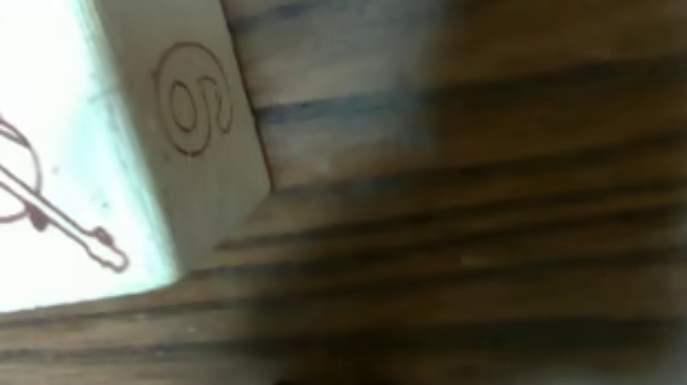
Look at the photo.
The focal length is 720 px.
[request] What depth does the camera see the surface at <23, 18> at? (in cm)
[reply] 5.9 centimetres
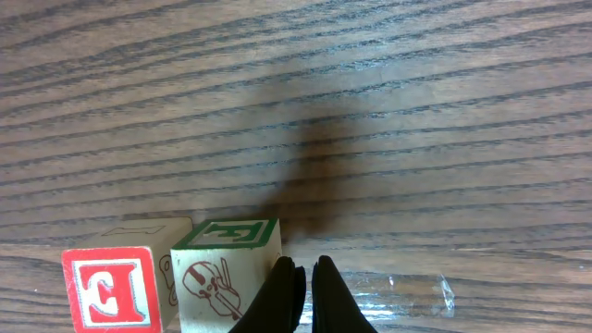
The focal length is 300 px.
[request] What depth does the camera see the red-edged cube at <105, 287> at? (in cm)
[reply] 9.2 centimetres
